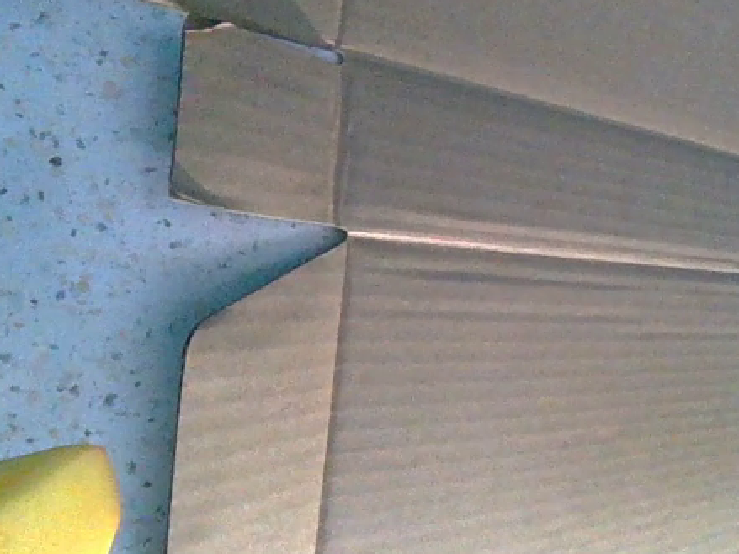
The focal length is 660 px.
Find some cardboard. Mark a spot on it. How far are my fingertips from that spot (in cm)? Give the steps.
Where the fingertips would meet: at (438, 485), depth ≈ 9.3 cm
Cardboard: at (263, 356), depth ≈ 17.5 cm
Ahead = object depth - fingertip depth = 17.5 - 9.3 = 8.2 cm
Right of the fingertips ≈ -4.6 cm
Down from the fingertips ≈ -0.5 cm
Distance = sqrt(ahead^2 + right^2 + down^2) = sqrt(8.2^2 + (-4.6)^2 + (-0.5)^2) = 9.4 cm
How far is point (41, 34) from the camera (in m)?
0.144
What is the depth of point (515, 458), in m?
0.228
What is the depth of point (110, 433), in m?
0.157
